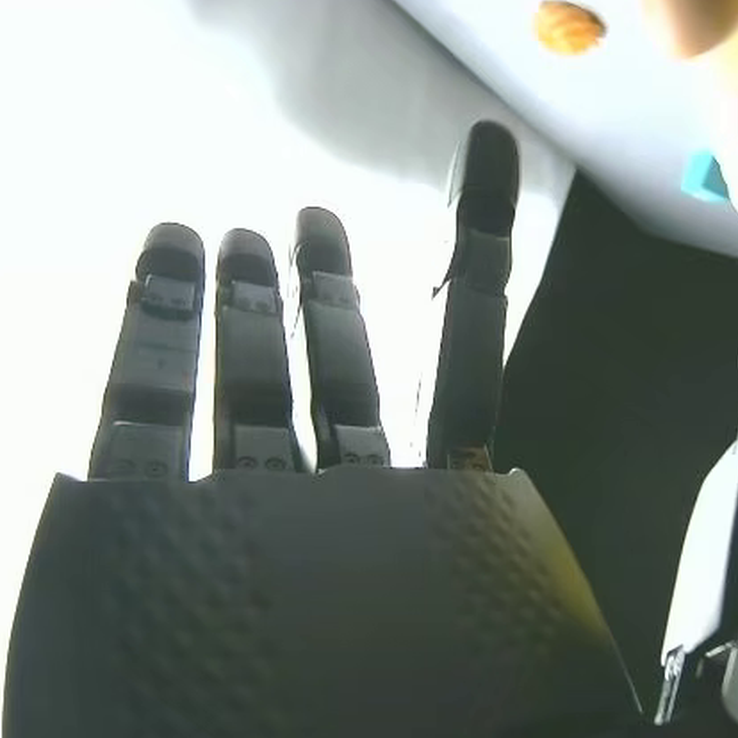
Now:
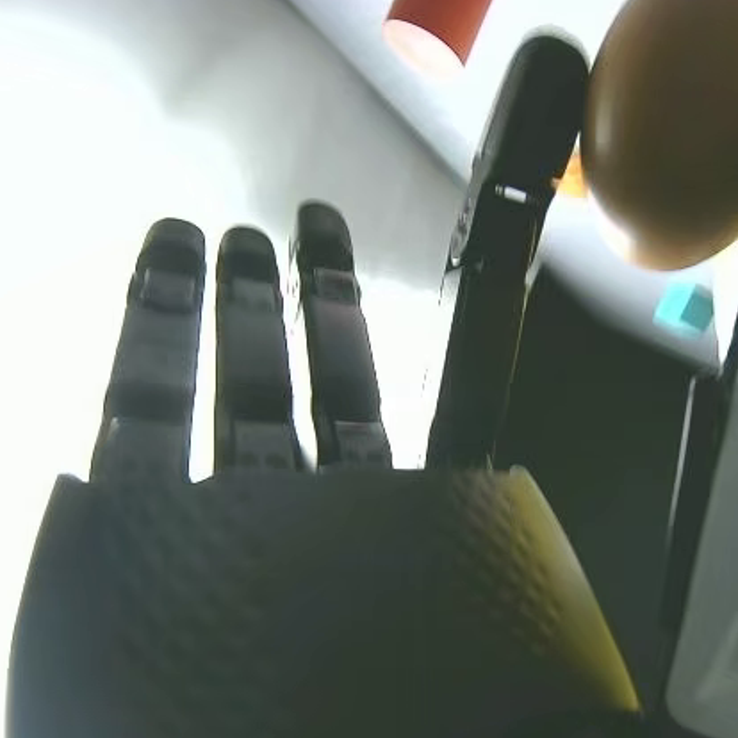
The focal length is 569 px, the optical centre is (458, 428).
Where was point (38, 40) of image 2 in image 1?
out of view
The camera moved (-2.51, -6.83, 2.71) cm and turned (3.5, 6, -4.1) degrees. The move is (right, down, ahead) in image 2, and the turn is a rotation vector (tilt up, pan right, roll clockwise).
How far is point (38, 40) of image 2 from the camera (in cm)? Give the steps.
In image 1: out of view, so can't triangulate
Depth by eye ≈ 24.9 cm
